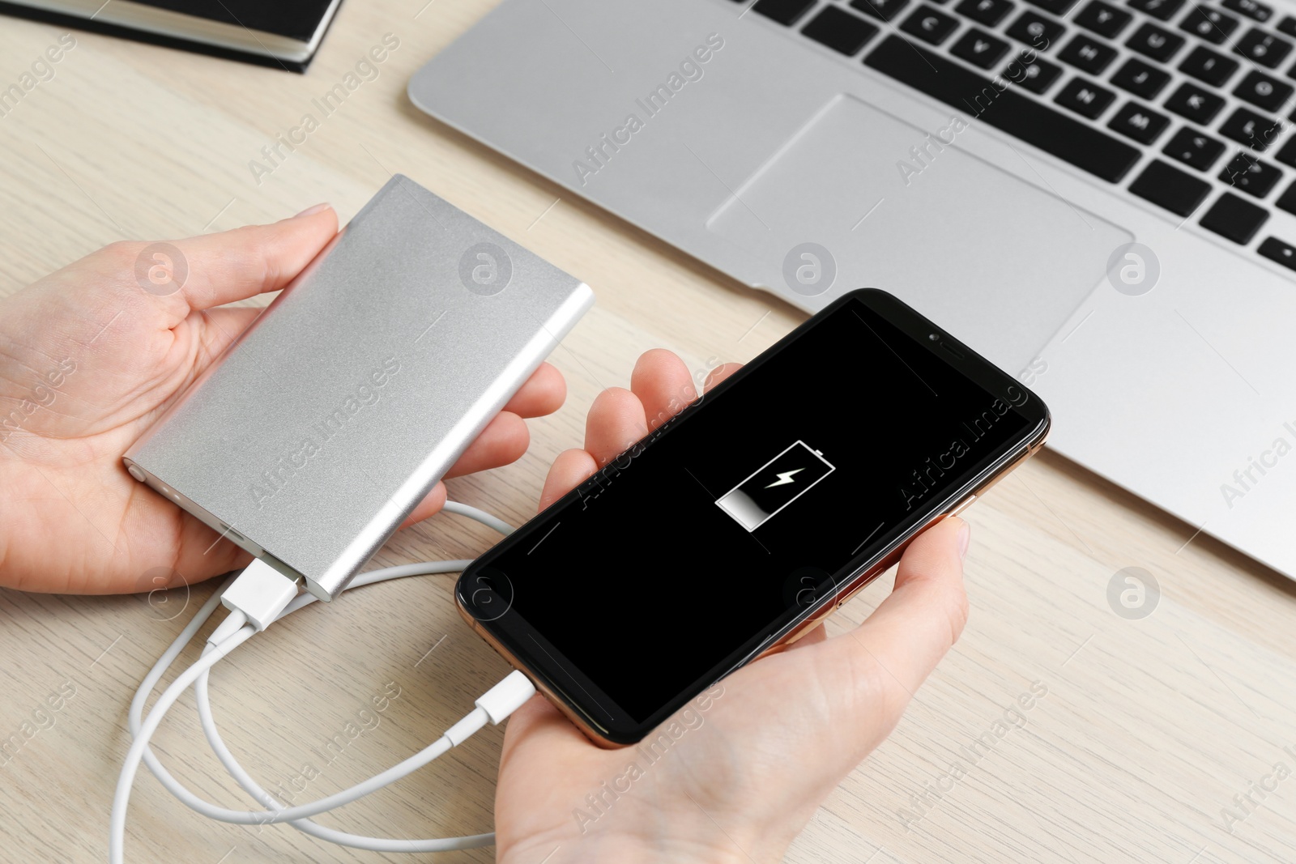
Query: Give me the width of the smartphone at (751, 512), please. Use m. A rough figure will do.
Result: 0.06 meters
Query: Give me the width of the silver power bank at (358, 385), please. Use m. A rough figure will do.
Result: 0.06 meters
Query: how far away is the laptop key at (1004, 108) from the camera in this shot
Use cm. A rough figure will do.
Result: 43 centimeters
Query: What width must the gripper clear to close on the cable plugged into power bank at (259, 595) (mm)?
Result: 14 millimeters
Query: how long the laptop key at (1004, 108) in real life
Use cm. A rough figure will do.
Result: 9 centimeters
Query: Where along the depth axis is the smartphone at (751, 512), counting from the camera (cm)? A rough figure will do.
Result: 34 centimeters
